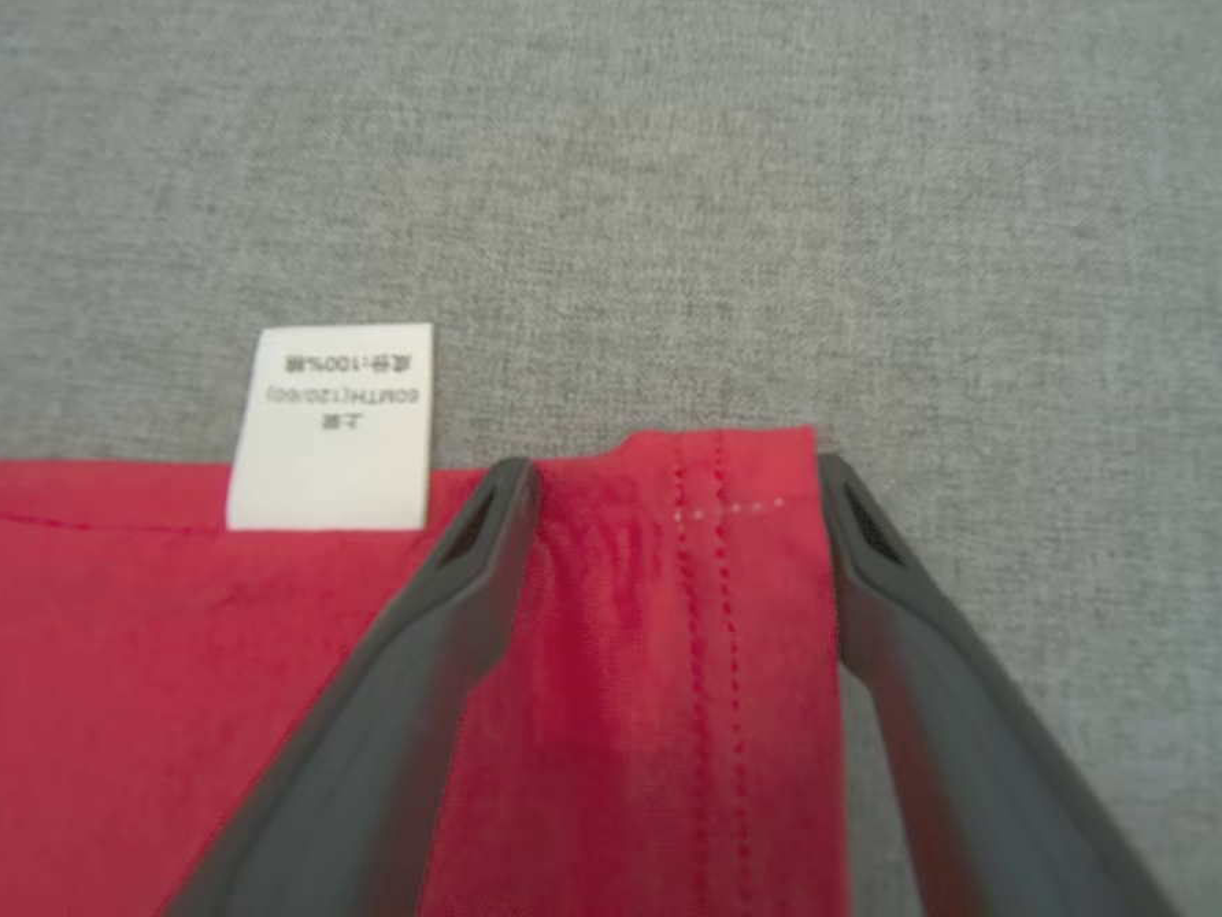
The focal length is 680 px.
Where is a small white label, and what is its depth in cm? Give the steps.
Position in the image: (329, 473)
Endpoints: (329, 326), (329, 528)
Apparent size = 528 - 326 = 202 px
Real size ~ 2.7 cm
Distance = focal length * real size / apparent size = 680 * 2.7 / 202 = 9.1 cm
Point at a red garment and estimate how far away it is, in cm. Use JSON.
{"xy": [55, 654], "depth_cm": 8.9}
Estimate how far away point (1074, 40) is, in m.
0.112
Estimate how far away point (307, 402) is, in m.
0.090
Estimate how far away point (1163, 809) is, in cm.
8.7
